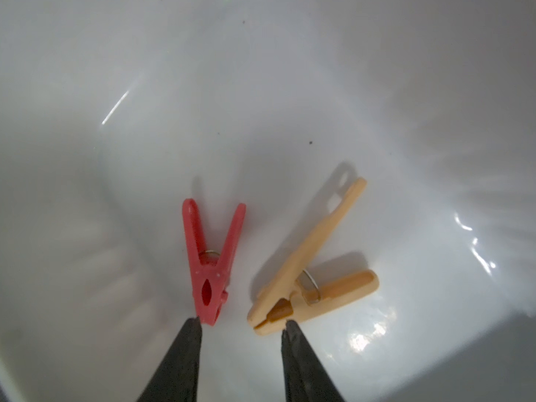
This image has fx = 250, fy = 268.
<question>Suppose a robot labels objects in order along a horizontal pass, and the loose red clothespin at (211, 265) gets a later label than the tan clothespin at (294, 268). Did it start at the right or left?</question>
<answer>Right</answer>
<question>If the image were flipped horizontally, which would be further left, the loose red clothespin at (211, 265) or the tan clothespin at (294, 268)?</question>
<answer>The tan clothespin</answer>
